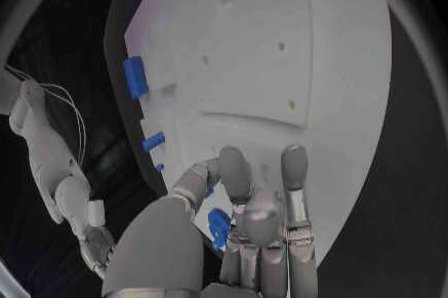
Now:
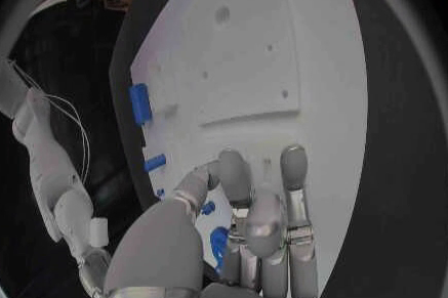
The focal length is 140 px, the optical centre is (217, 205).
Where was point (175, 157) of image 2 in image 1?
[175, 136]
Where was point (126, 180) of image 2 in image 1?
[126, 147]
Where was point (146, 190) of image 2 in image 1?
[145, 161]
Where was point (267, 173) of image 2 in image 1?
[267, 174]
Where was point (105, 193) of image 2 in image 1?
[105, 162]
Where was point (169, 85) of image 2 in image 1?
[166, 63]
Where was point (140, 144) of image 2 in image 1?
[139, 117]
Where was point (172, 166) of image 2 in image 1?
[172, 145]
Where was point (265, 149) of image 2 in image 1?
[267, 150]
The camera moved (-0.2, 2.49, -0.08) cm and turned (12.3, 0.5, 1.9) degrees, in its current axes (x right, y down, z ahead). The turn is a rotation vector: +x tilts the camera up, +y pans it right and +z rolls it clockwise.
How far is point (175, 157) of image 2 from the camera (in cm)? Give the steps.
Same point in image 1: (175, 136)
Lens distortion: too large to triangulate
Depth by eye ≈ 21.0 cm
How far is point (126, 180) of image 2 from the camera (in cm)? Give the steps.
Same point in image 1: (126, 147)
Lens distortion: too large to triangulate
Depth by eye ≈ 104.3 cm
